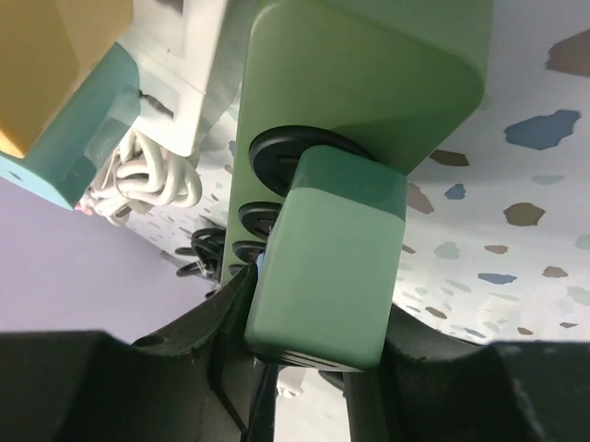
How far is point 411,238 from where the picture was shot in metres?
0.19

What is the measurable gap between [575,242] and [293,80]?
12.1cm

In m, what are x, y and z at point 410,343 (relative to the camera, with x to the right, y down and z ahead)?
(0.021, 0.023, 0.070)

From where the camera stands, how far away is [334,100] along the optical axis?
7.2 centimetres

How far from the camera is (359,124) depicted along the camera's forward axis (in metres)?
0.08

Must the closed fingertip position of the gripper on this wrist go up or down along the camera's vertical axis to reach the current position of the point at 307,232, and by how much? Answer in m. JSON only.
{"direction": "up", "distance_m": 0.017}

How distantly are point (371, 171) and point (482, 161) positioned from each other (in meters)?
0.06

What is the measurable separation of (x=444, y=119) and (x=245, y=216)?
8.2 cm

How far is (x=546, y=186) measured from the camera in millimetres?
113

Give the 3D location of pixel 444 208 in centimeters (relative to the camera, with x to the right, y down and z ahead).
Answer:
(5.9, -0.7, 14.9)

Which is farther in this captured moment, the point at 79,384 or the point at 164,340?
the point at 164,340

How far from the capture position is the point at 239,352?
0.305 feet

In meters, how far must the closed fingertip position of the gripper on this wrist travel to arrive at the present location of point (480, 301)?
0.13

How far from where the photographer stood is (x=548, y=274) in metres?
0.15

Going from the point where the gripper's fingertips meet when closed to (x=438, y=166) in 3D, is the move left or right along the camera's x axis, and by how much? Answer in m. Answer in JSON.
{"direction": "right", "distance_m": 0.050}

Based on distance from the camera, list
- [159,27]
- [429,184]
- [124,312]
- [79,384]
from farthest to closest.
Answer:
[124,312] > [429,184] > [159,27] > [79,384]

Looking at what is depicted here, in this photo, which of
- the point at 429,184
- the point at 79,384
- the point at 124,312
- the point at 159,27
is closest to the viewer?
the point at 79,384

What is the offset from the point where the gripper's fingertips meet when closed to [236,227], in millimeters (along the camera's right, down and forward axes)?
(-27, -17, 5)

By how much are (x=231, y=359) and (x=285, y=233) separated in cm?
3.2

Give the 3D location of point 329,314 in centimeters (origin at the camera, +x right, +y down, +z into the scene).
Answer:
(0.6, 1.8, 7.6)

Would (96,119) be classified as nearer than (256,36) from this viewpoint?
No

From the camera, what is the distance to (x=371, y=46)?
0.191 feet

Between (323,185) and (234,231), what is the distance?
8.7 cm

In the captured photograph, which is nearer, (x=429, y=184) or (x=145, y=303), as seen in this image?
(x=429, y=184)

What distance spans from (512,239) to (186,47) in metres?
0.14

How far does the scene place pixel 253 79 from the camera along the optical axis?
73 mm

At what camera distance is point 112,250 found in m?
0.69
